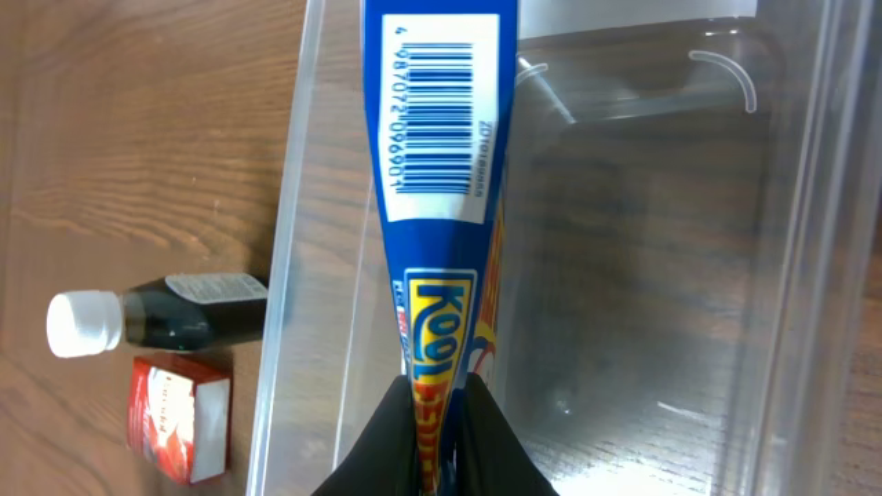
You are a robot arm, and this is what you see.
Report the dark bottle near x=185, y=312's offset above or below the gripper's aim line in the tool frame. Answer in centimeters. down 5.5 cm
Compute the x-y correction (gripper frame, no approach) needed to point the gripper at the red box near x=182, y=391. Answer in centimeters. left 16.7 cm, down 13.6 cm
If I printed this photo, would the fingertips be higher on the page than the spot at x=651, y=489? yes
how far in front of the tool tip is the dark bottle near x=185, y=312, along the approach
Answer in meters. 0.122 m
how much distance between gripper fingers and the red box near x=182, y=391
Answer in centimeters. 26.4 cm
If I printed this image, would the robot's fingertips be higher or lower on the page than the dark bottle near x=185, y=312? lower
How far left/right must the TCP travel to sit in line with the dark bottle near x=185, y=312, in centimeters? left 13.0 cm
